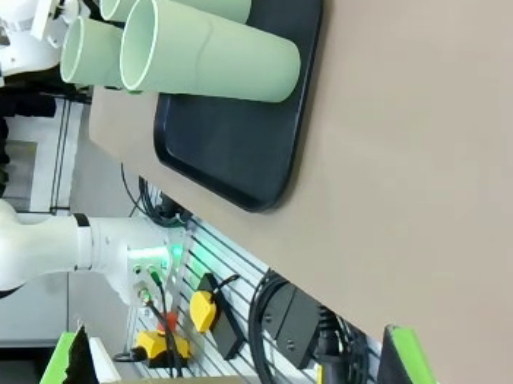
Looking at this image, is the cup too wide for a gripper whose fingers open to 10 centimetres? No
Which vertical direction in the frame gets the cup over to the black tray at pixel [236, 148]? Down
